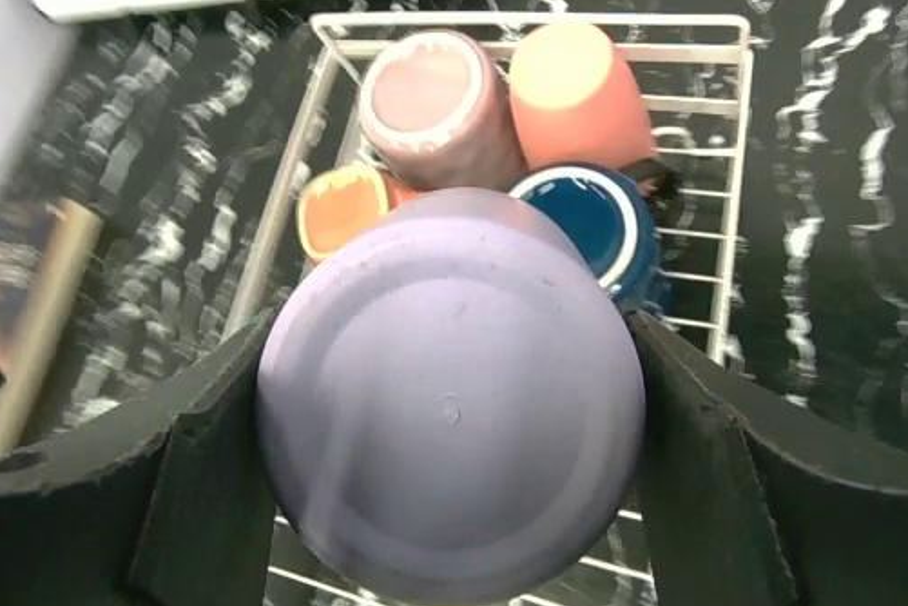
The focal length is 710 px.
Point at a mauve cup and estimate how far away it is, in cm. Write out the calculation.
Position in the image: (452, 381)
Opposite edges: (340, 251), (560, 570)
Span in pixels = √((560 − 340)² + (570 − 251)²) = 388 px
Actual span ≈ 6.0 cm
Depth = focal length × actual span ÷ span in pixels = 710 × 6.0 ÷ 388 = 11.0 cm
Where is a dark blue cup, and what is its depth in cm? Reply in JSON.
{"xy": [597, 205], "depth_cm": 33.7}
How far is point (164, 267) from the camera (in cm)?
57.9
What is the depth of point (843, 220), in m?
0.423
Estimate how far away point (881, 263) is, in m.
0.407
